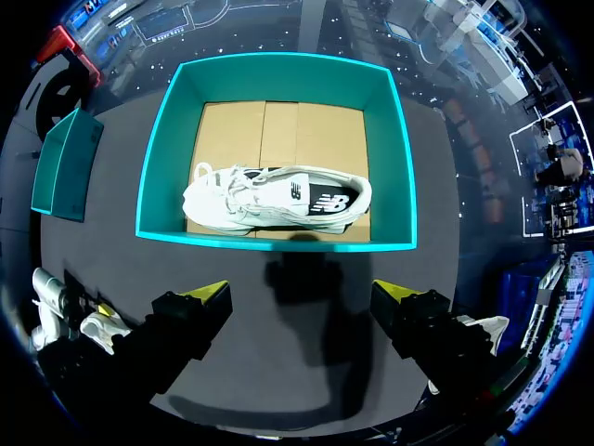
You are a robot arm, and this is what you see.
Prompt: For the spot at pixel (294, 245) and the white shoe seen at (274, 200), which is farther from the camera? Return JSON.
Response: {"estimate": "white shoe seen at (274, 200)"}

Prompt: Tell me the distance from the camera to the spot at pixel (300, 88). I need it in centimetres. Return JSON.
Response: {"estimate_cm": 32.4}

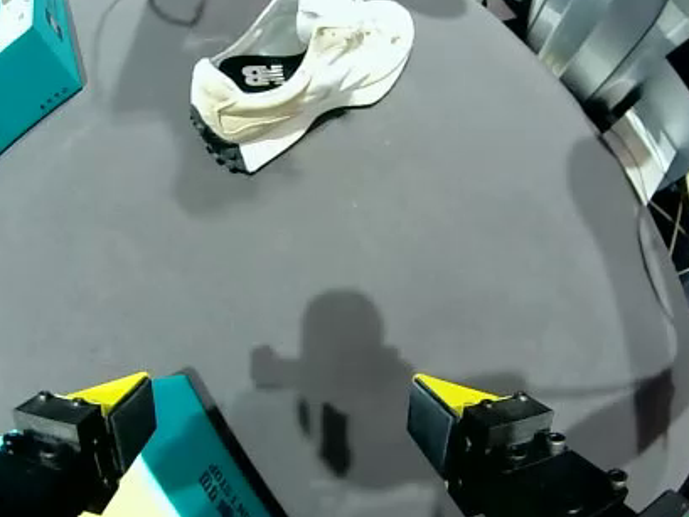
Prompt: For the spot at pixel (233, 189) and the shoe seen at (302, 71), which is farther from the camera? Return JSON.
Response: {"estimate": "spot at pixel (233, 189)"}

Prompt: Tell me the distance from the camera to the spot at pixel (452, 457). I need it in centimetres. Return JSON.
Response: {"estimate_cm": 8.1}

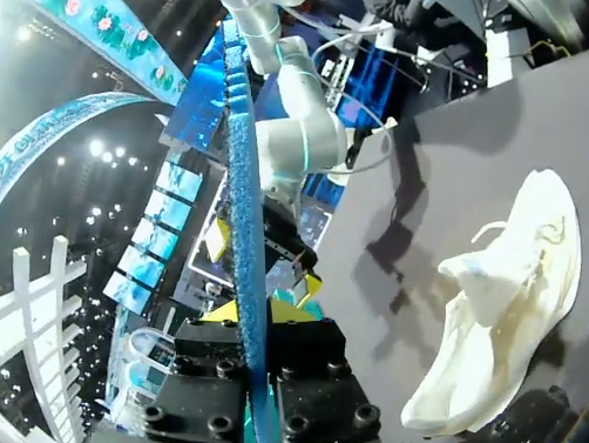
Prompt: For the spot at pixel (161, 72) and the spot at pixel (169, 297), which is farther from the camera? Return JSON.
Response: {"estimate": "spot at pixel (169, 297)"}

Prompt: Tell me the distance from the camera to the spot at pixel (121, 17). I need it in centimetres. Return JSON.
Response: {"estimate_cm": 230.4}

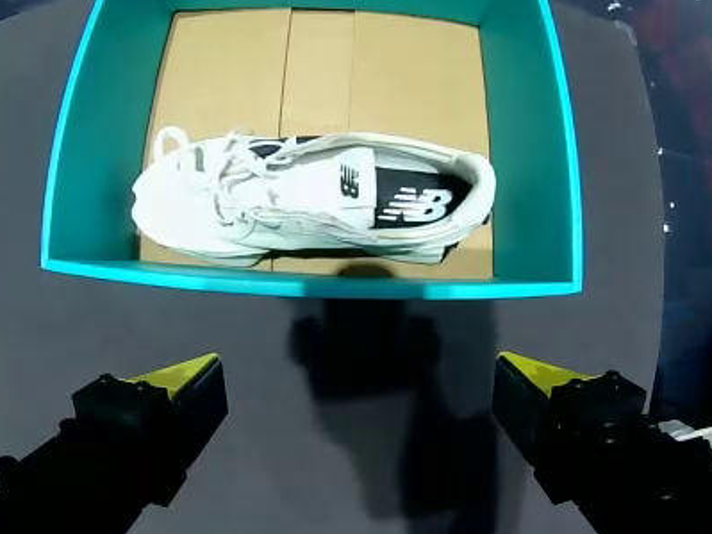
Prompt: For the spot at pixel (366, 106) and the white shoe seen at (314, 195), which is farther from the camera? Return JSON.
Response: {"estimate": "spot at pixel (366, 106)"}

Prompt: Tell me the distance from the camera to the spot at pixel (197, 250). I need it in centimetres. Return JSON.
Response: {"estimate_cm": 28.0}

